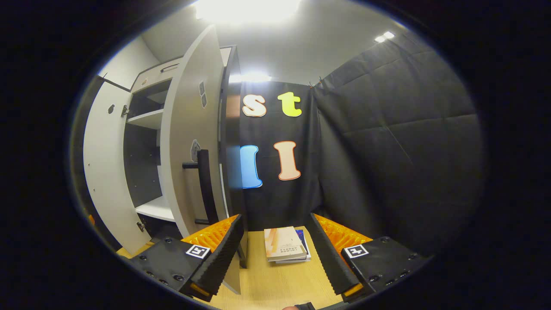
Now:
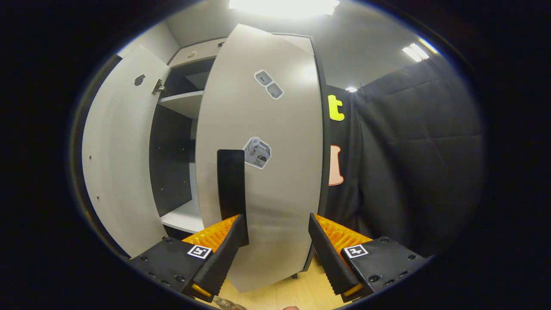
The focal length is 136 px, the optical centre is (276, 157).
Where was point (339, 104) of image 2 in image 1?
[296, 100]
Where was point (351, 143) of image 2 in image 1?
[310, 137]
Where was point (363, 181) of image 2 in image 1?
[323, 175]
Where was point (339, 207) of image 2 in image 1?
[303, 201]
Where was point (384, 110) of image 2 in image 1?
[339, 101]
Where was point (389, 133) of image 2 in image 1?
[345, 124]
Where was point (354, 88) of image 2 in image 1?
[315, 83]
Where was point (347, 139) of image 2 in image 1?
[305, 134]
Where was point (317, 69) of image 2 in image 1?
[223, 79]
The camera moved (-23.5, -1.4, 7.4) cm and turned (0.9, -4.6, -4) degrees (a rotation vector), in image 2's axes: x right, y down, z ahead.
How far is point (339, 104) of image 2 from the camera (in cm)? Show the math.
Match in image 1: (296, 100)
Lens distortion: too large to triangulate
Depth by eye ≈ 99.1 cm
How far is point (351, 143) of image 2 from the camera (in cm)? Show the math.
Match in image 1: (310, 137)
Lens distortion: too large to triangulate
Depth by eye ≈ 96.2 cm
